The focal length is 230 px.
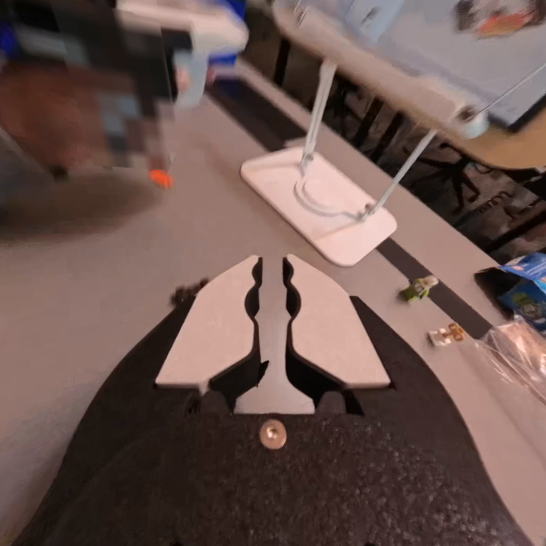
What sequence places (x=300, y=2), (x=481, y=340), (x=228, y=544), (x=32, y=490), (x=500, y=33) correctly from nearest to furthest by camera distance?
(x=228, y=544) < (x=32, y=490) < (x=500, y=33) < (x=300, y=2) < (x=481, y=340)

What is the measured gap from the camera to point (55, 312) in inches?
7.37

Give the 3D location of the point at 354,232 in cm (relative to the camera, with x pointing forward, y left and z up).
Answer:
(33.0, -11.7, 5.8)

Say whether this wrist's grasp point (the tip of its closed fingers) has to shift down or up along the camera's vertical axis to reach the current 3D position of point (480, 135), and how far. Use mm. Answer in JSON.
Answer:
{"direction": "up", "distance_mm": 103}

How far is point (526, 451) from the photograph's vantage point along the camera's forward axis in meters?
0.225

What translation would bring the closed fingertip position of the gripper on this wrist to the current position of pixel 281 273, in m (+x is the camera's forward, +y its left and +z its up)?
(0.120, -0.009, -0.009)

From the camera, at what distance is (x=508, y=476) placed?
209 millimetres

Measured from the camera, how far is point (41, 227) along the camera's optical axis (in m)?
0.223

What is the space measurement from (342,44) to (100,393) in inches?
12.12

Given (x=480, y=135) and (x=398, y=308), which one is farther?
(x=398, y=308)

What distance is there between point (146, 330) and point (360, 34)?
327 millimetres

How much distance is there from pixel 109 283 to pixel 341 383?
22.6 cm

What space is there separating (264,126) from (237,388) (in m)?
0.488

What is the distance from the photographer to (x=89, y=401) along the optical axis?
16.3 cm

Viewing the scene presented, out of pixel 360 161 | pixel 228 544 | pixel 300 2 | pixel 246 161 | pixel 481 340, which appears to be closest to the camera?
pixel 228 544

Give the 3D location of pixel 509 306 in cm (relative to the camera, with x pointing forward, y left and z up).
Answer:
(32.1, -33.1, -4.7)

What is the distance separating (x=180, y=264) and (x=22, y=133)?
0.463 ft

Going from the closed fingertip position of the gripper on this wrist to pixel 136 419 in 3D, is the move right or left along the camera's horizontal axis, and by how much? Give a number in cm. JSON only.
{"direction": "left", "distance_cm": 3.3}

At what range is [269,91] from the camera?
1.751 ft

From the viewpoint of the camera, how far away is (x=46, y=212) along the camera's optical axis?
0.766 feet

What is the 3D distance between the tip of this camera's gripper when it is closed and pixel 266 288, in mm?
108

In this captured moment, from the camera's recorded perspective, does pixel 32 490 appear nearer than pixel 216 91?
Yes

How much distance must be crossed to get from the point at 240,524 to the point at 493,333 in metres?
0.366

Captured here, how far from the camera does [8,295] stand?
18.6 cm

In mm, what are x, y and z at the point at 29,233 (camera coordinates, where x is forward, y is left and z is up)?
(217, 231, 38)

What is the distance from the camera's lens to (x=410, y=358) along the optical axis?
7.0cm

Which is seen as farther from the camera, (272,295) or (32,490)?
(272,295)
